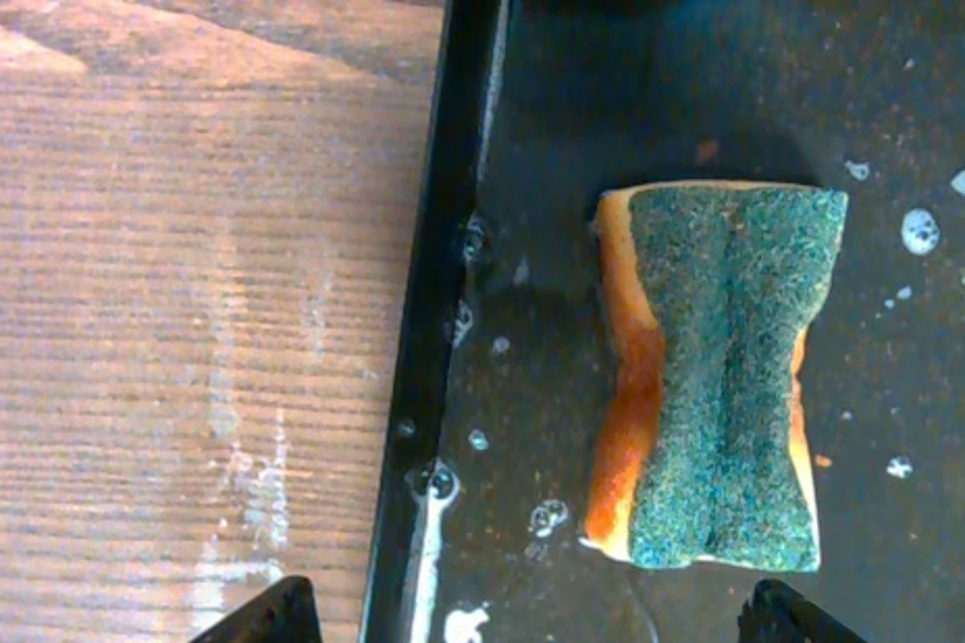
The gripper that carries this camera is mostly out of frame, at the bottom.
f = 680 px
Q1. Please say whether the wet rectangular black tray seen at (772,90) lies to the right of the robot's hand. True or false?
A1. True.

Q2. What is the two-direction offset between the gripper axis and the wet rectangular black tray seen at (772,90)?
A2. 0.062 m right and 0.062 m up.

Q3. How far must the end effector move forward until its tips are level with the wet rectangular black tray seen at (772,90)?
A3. 0.116 m.

